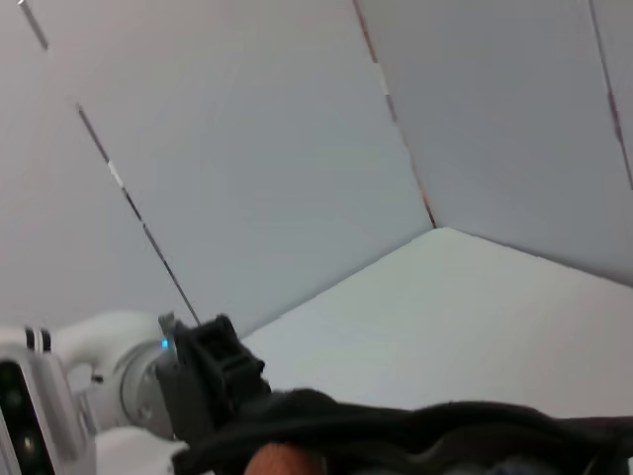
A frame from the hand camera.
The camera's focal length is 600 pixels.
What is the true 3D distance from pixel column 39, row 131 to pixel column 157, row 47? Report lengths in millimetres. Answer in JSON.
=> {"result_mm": 180}
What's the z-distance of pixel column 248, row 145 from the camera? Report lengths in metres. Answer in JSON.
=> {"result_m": 0.841}
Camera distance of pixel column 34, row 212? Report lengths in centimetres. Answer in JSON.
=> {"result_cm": 76.0}
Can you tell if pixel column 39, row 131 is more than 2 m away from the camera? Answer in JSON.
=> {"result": false}
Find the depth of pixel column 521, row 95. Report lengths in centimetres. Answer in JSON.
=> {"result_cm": 65.2}
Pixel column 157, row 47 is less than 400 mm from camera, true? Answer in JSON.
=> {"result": false}
